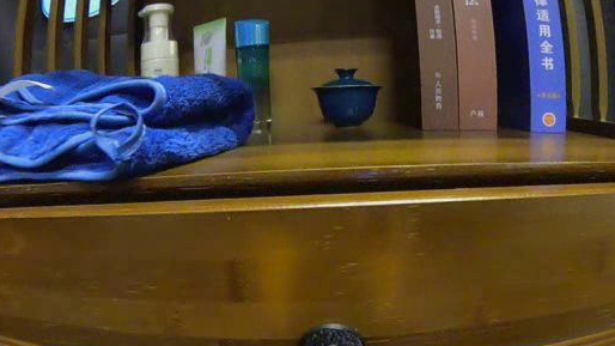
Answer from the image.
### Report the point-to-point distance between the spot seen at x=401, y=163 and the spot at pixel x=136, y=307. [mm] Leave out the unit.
133

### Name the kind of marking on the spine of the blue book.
Chinese characters

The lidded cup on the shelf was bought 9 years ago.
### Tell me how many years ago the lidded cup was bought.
The lidded cup was bought 9 years ago.

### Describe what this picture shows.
A wooden piece of furniture with a drawer below a shelf that holds a folded blue towel, a few bottles and a tube, a dark teal lidded cup, and some thick books with Chinese writing.

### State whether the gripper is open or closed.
Can't tell; no gripper is clearly visible

